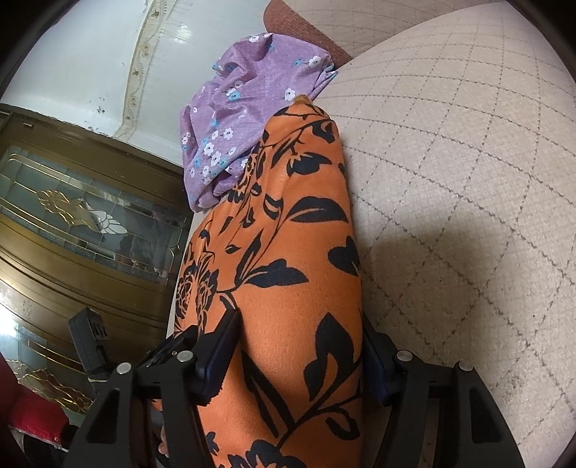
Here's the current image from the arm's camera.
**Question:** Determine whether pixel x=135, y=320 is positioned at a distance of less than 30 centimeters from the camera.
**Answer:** No

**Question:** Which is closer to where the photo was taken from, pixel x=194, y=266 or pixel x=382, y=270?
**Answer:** Pixel x=382, y=270

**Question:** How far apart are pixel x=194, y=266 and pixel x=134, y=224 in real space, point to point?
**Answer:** ~85.1 centimeters

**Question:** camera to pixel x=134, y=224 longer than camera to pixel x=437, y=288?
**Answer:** Yes

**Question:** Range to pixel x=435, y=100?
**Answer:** ~10.8 centimeters

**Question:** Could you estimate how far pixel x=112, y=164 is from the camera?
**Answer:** ~73.5 centimeters

